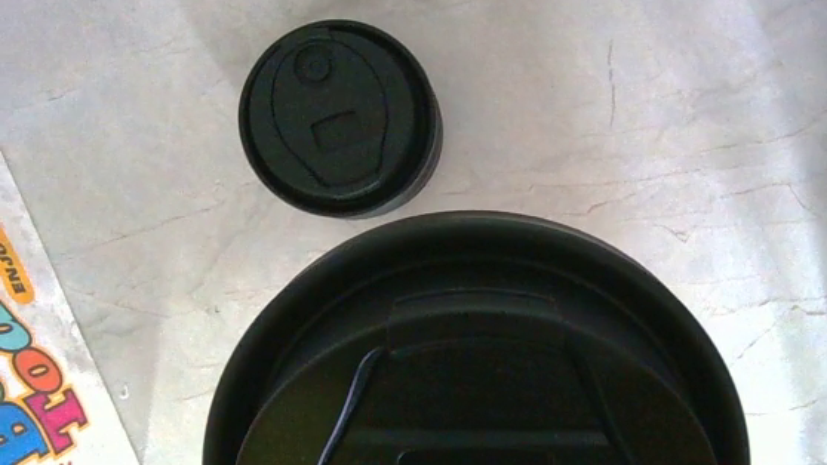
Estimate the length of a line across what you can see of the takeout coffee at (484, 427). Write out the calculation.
Physical size ~ 8.6 cm
Edge pixels: (208, 427), (743, 427)
Apparent size = 743 - 208 = 535 px
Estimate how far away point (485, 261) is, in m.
0.089
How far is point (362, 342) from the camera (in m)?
0.074
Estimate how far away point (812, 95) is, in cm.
31.4
